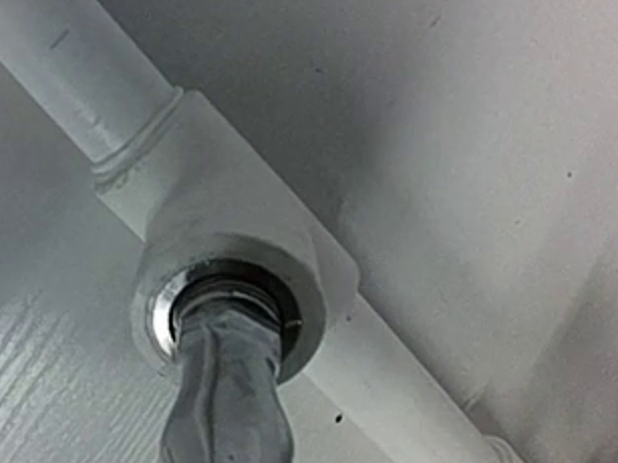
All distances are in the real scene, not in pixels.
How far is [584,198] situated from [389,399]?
0.10 metres

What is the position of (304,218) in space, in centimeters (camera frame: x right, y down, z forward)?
(-0.1, -0.3, 16.4)

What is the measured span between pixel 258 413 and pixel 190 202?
0.06 metres

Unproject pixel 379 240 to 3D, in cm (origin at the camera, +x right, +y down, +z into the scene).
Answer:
(2.1, 0.3, 20.1)

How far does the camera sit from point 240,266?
0.416ft

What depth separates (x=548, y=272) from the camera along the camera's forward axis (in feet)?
0.76

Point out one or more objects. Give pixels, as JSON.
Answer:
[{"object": "chrome water faucet", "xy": [228, 455]}]

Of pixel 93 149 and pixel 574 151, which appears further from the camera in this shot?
pixel 574 151

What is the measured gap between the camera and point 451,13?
19.6 centimetres

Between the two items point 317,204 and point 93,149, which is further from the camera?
point 317,204

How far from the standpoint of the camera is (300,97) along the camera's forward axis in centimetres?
18.2

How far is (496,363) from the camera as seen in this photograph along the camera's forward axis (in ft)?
0.75

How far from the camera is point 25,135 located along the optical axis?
15.6 cm

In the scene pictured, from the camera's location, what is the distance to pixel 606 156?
0.23 m

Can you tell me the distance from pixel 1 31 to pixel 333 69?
0.09 meters

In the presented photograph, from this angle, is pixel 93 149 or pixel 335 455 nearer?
pixel 93 149

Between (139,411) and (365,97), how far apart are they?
0.11 metres

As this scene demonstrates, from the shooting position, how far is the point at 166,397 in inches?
7.28
